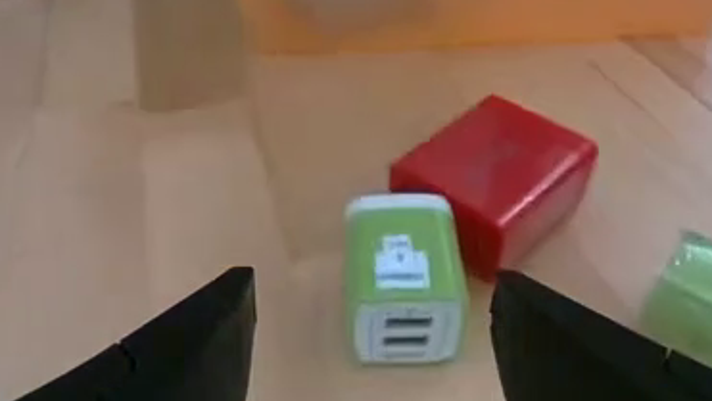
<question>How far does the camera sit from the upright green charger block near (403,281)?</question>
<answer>Close to 166 millimeters.</answer>
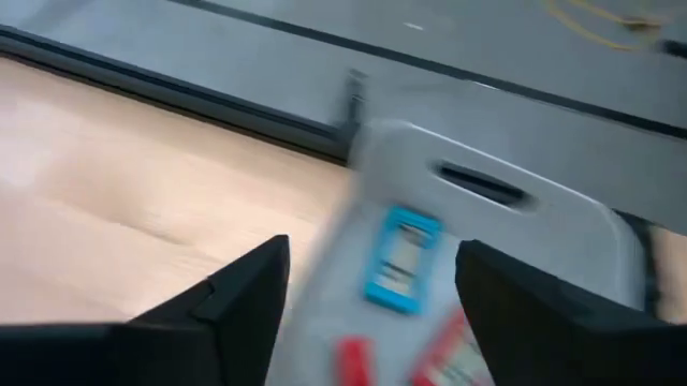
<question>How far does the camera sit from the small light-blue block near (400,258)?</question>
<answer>Close to 220 millimeters.</answer>
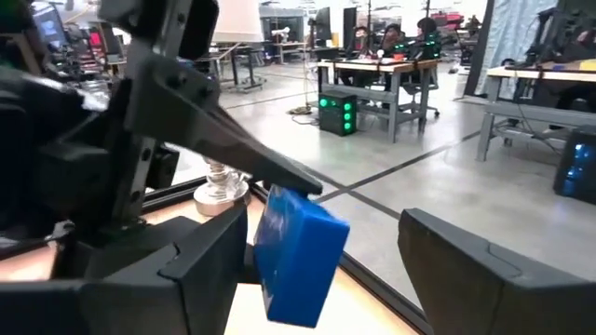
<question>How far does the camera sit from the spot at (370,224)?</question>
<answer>Close to 2036 millimeters.</answer>
